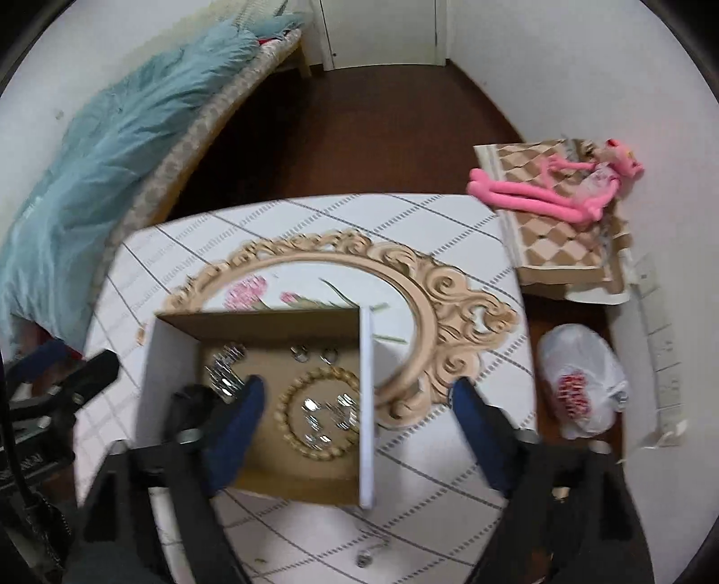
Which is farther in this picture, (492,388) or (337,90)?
(337,90)

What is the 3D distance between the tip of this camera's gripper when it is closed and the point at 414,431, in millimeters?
100

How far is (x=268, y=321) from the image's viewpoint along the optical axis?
190mm

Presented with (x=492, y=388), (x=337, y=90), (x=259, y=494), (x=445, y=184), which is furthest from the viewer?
(x=337, y=90)

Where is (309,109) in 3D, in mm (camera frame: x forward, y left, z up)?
(1262, 269, 1104)

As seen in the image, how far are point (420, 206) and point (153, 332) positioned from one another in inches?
11.28

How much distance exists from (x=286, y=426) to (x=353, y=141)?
1186mm

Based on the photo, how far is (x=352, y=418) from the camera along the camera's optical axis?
202 mm

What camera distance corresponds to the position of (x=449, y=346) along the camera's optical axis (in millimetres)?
220

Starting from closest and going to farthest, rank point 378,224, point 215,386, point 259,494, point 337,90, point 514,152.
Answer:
point 259,494 → point 215,386 → point 378,224 → point 514,152 → point 337,90

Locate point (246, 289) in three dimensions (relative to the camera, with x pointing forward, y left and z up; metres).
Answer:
(0.267, 0.113, 0.016)

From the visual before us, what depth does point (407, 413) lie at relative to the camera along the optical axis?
0.665 feet

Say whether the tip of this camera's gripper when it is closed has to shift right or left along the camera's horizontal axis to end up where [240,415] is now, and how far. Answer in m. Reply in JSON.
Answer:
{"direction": "left", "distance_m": 0.040}

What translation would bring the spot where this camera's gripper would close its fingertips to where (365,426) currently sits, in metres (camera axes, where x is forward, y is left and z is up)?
(0.008, -0.003, -0.028)

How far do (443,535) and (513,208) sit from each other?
0.642 metres

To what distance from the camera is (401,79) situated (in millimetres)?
1366

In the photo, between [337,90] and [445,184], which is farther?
[337,90]

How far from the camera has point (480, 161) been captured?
0.657m

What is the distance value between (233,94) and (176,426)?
95.5cm

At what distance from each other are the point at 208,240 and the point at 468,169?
989 millimetres

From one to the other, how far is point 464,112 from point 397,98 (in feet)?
1.282

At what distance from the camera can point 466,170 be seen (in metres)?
0.925

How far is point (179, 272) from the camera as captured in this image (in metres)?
0.290

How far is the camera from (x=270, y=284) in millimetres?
265

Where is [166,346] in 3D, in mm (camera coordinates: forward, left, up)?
(194, 164, -35)

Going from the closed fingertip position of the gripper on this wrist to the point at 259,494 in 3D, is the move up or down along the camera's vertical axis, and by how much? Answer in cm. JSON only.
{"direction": "down", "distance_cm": 7.2}

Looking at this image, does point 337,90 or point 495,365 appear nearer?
point 495,365
